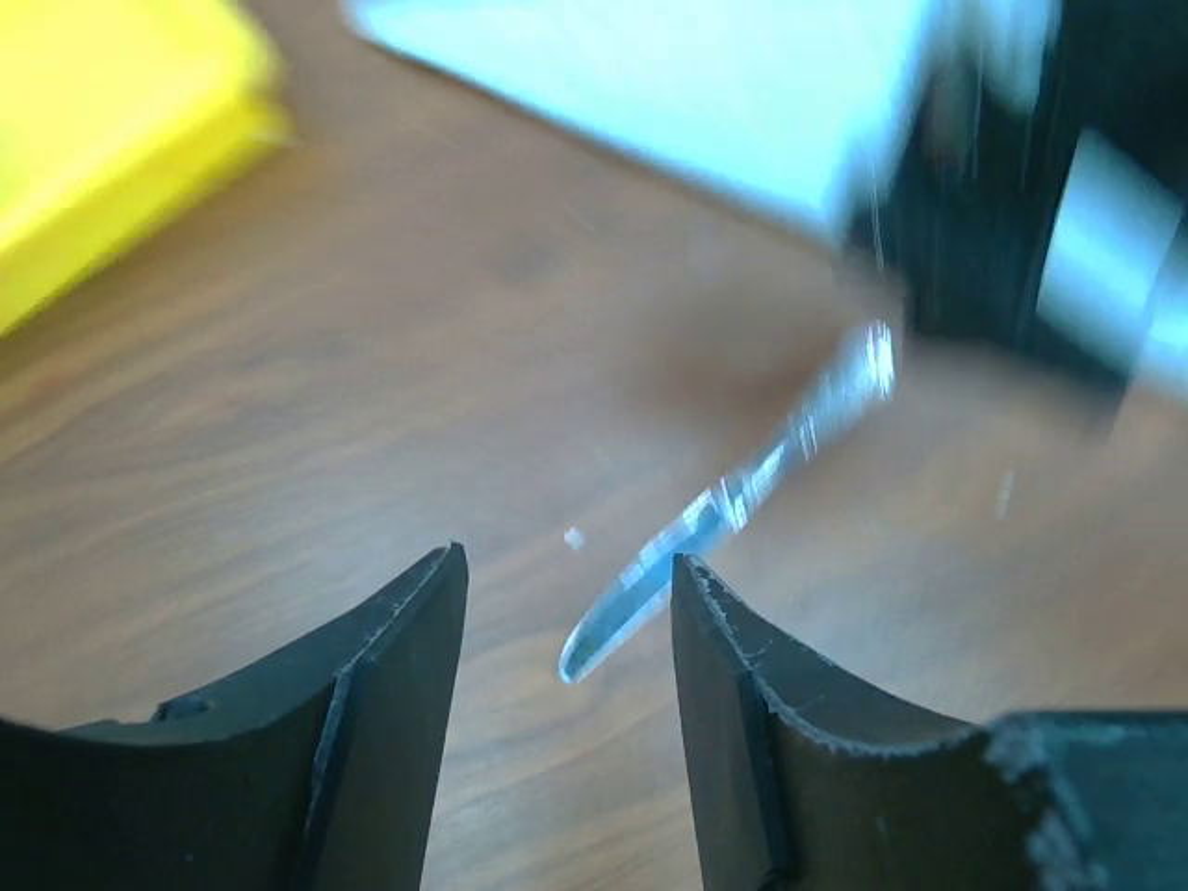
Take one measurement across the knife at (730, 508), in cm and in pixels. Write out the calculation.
Physical span ≈ 24.1 cm
Edges: (565, 682), (892, 340)
Span in the image = √((892 - 565)² + (682 - 340)²) = 473 px
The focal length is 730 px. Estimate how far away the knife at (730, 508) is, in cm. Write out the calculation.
Distance = focal length · physical span / span in the image = 730 · 24.1 / 473 = 37.2 cm
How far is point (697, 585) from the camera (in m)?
0.12
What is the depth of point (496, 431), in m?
0.37
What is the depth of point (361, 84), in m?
0.41
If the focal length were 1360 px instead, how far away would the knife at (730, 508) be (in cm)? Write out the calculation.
Distance = focal length · physical span / span in the image = 1360 · 24.1 / 473 = 69.3 cm
